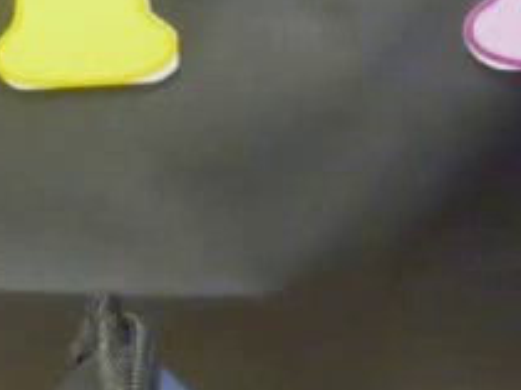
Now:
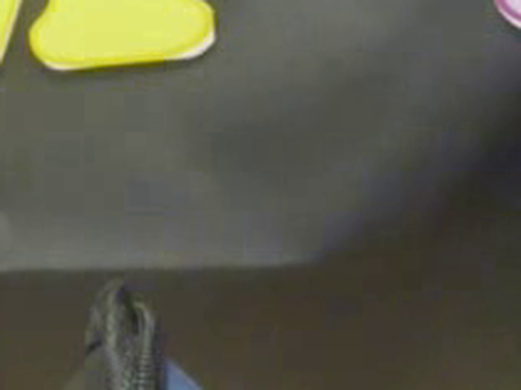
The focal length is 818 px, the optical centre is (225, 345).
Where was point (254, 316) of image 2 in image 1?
[208, 342]
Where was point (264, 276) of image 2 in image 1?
[219, 304]
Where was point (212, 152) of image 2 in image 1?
[173, 177]
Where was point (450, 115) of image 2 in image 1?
[411, 149]
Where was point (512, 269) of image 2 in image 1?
[467, 302]
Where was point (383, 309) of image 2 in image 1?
[337, 338]
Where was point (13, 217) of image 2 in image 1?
out of view
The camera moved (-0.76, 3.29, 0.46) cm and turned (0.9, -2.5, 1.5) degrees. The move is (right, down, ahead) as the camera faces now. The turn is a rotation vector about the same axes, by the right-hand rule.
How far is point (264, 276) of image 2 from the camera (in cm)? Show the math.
Same point in image 1: (219, 304)
Lens distortion: too large to triangulate
Estimated depth ≈ 61.6 cm
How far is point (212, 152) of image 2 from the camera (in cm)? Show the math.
Same point in image 1: (173, 177)
Lens distortion: too large to triangulate
Estimated depth ≈ 59.7 cm
